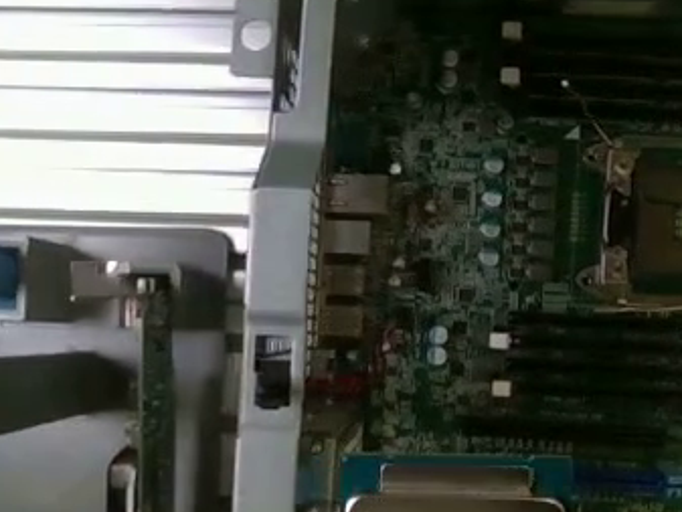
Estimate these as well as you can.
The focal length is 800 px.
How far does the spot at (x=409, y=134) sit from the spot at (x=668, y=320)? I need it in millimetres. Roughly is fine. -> 144mm
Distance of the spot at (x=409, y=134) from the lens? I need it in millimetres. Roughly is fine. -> 370mm
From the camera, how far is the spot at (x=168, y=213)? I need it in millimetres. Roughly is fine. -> 400mm
